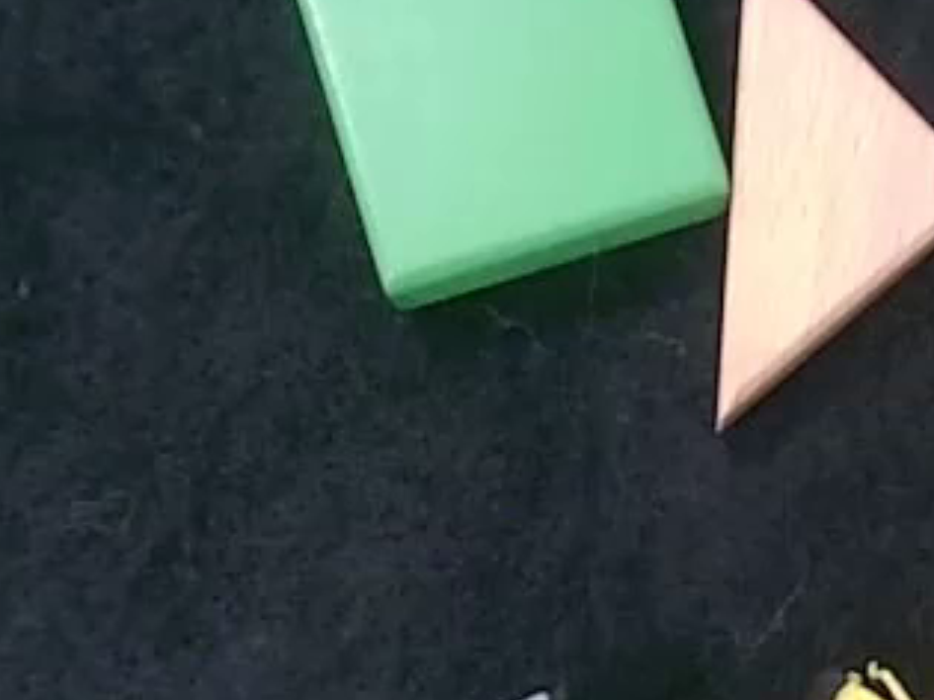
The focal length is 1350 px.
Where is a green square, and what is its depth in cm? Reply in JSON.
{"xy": [502, 75], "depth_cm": 13.1}
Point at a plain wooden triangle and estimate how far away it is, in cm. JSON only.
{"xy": [831, 176], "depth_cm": 13.1}
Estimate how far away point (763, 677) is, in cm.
13.5
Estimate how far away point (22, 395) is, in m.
0.137
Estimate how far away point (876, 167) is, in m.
0.131
